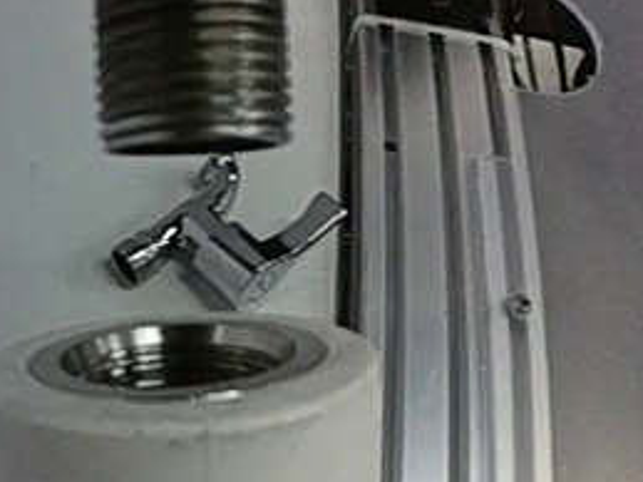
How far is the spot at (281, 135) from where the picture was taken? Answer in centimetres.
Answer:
around 8.3 centimetres
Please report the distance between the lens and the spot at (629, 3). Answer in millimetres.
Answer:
around 535 millimetres
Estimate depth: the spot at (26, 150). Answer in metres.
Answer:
around 0.392 metres
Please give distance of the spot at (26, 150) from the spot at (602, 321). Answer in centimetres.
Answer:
around 29.4 centimetres
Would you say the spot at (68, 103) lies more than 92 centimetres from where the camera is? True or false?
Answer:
false
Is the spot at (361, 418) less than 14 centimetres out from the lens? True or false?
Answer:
true
